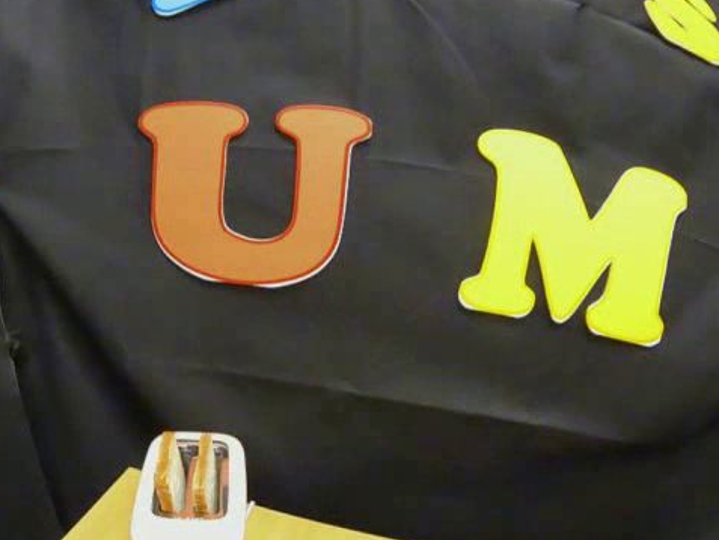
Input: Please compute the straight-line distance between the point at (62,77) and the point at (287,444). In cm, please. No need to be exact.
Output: 72 centimetres
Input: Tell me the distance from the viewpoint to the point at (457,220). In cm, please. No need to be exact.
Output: 64 centimetres
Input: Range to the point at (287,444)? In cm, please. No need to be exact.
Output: 67 centimetres
